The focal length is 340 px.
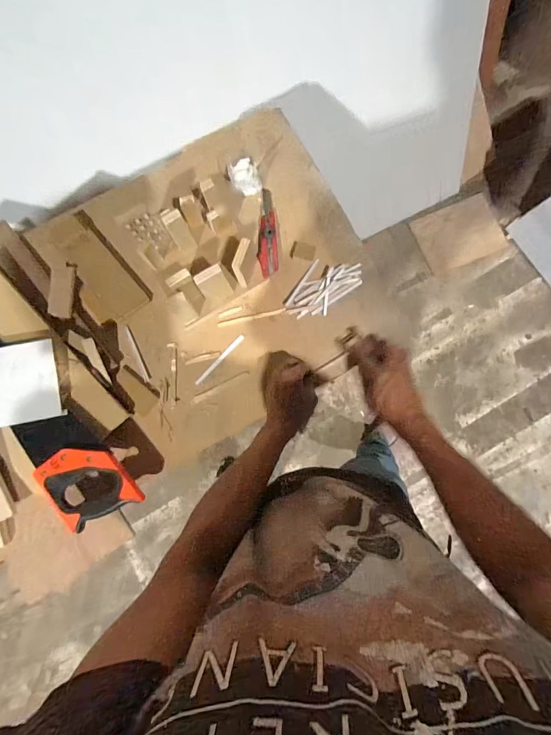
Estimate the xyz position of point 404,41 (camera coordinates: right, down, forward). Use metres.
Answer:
(0.414, -1.044, 1.089)

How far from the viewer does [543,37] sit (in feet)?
4.863

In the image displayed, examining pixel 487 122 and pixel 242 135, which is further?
pixel 487 122

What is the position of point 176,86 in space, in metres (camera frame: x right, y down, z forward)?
(-0.331, -0.940, 1.140)

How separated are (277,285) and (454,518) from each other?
43.5 cm

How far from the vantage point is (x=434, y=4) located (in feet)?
3.317

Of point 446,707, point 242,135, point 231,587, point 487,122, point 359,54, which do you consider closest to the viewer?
point 446,707

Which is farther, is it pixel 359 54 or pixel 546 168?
pixel 546 168

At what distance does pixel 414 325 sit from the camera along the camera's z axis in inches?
52.04

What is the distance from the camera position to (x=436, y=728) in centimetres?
16.4

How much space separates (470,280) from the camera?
1324 mm

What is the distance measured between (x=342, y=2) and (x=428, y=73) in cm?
34.3

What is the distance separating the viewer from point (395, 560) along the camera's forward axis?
272 millimetres

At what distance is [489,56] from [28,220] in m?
1.729

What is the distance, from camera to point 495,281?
131.8cm

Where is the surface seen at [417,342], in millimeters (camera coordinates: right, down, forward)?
(545, -96, 1304)

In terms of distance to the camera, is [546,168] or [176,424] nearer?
[176,424]

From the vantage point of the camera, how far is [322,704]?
0.170 meters

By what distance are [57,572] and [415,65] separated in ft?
5.408

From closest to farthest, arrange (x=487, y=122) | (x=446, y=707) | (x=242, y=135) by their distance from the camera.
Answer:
(x=446, y=707), (x=242, y=135), (x=487, y=122)

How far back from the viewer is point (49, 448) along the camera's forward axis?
52.3 cm

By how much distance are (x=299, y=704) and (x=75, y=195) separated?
962 mm

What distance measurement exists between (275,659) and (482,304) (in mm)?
1429
